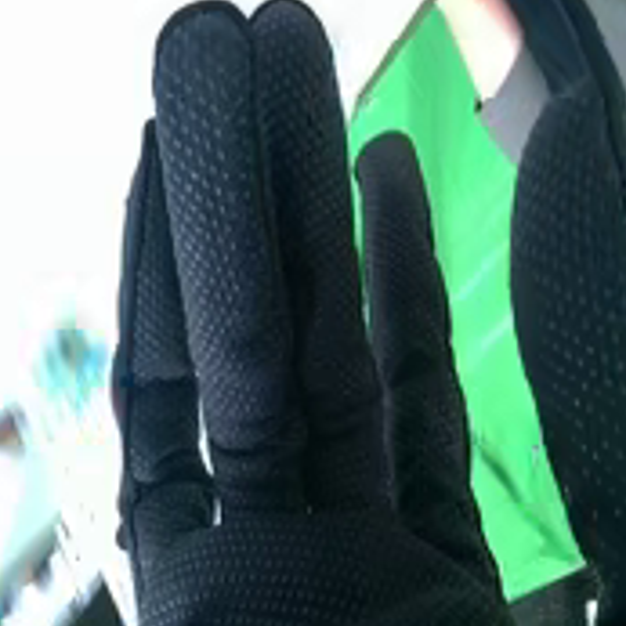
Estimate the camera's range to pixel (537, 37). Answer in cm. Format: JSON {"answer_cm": 72}
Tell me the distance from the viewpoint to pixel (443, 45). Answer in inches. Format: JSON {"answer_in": 50}
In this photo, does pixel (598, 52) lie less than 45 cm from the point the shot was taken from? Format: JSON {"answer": false}
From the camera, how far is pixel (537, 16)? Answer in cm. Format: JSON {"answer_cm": 71}
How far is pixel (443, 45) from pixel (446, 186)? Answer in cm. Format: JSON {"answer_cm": 24}
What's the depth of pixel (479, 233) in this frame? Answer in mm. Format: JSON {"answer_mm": 1303}
